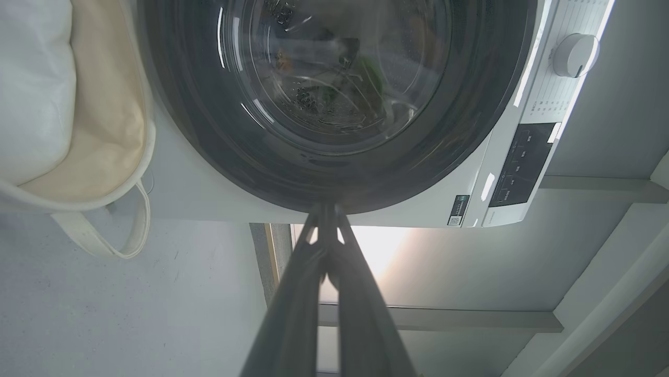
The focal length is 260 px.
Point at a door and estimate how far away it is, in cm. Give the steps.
Pixel: (470, 104)
Endpoints: (166, 107), (505, 107)
Size in the image = 505 - 166 = 339 px
True size: about 47.1 cm
Distance from the camera = focal length * true size / size in the image = 260 * 47.1 / 339 = 36.1 cm
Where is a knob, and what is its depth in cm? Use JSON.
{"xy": [575, 55], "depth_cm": 31.8}
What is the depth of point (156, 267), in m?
0.70
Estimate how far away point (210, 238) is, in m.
0.98
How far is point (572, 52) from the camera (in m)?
0.32
